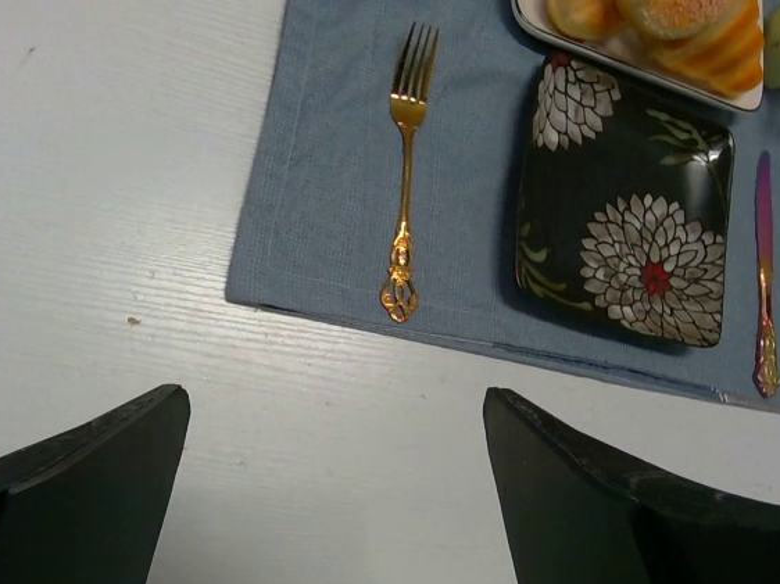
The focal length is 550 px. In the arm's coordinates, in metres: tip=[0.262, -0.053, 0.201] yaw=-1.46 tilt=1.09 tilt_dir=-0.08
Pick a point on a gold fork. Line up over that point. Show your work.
Gold fork: at (414, 70)
Going straight down, the gripper lands at: (238, 417)
Error right in the image ≈ 0.108 m
Error up in the image ≈ 0.241 m
Image right, in the arm's axes = (cos(yaw), sin(yaw)) = (cos(-1.46), sin(-1.46)) = (0.111, -0.994)
Image up, in the arm's axes = (-sin(yaw), cos(yaw)) = (0.994, 0.111)
Move = error right × image right + error up × image up = 0.108 × (0.111, -0.994) + 0.241 × (0.994, 0.111) = (0.252, -0.081) m
Target = tip + move = (0.262, -0.053) + (0.252, -0.081) = (0.514, -0.134) m
Length of the move = √(0.252² + (-0.081)²) = 0.265 m
Lined up before moving (within 0.02 m)? 0.265 ≥ 0.02, so no
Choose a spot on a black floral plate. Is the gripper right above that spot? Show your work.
Black floral plate: at (623, 194)
Going straight down, the gripper lands at: (238, 417)
Error right in the image ≈ 0.289 m
Error up in the image ≈ 0.178 m
Image right, in the arm's axes = (cos(yaw), sin(yaw)) = (cos(-1.46), sin(-1.46)) = (0.111, -0.994)
Image up, in the arm's axes = (-sin(yaw), cos(yaw)) = (0.994, 0.111)
Move = error right × image right + error up × image up = 0.289 × (0.111, -0.994) + 0.178 × (0.994, 0.111) = (0.209, -0.268) m
Target = tip + move = (0.262, -0.053) + (0.209, -0.268) = (0.471, -0.321) m
Length of the move = √(0.209² + (-0.268)²) = 0.340 m
Lined up (within 0.02 m)? 0.340 ≥ 0.02, so no
